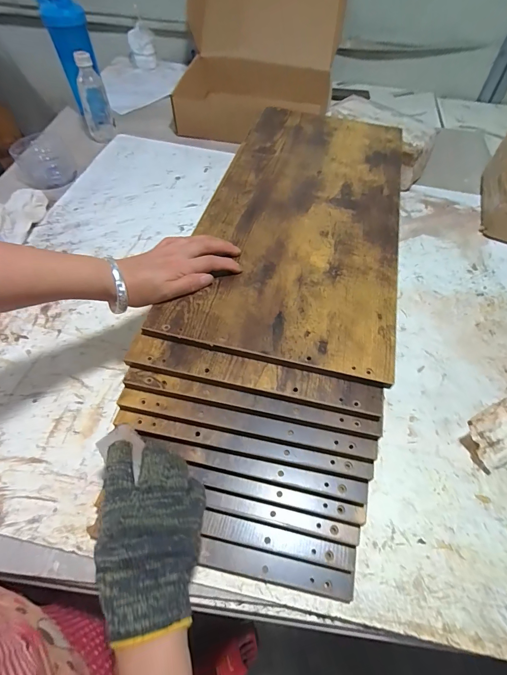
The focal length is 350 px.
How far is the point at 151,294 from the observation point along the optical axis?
39.5cm

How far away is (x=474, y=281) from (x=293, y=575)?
0.569 meters

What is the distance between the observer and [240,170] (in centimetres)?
57.5

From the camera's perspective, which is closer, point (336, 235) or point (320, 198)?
point (336, 235)

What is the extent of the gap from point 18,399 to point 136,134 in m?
0.721

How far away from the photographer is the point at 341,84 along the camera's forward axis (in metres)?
1.054

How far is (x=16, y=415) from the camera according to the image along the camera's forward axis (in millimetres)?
456

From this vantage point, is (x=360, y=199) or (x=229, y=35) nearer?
(x=360, y=199)

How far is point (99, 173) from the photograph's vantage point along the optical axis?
77.8 centimetres

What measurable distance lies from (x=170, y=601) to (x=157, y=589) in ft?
0.051

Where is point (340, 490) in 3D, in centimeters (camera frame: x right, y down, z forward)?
(8.9, 15.6, 34.0)

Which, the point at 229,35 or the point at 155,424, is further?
the point at 229,35

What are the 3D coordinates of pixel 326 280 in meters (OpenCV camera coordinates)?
(0.092, -0.070, 0.430)

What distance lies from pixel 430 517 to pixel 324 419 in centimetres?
18.2

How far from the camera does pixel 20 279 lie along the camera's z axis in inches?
12.61

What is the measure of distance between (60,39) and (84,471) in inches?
38.77

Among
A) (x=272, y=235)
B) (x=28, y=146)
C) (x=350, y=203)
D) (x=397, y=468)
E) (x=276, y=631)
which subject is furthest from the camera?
(x=276, y=631)

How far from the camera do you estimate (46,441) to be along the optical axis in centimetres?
43.4

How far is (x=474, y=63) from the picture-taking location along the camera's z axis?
1.017 metres

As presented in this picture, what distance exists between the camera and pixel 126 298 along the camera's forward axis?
15.70 inches

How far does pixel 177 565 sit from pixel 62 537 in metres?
0.166

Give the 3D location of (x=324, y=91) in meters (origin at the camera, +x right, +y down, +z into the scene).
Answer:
(0.191, -0.644, 0.933)

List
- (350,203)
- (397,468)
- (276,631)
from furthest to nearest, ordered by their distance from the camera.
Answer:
1. (276,631)
2. (350,203)
3. (397,468)
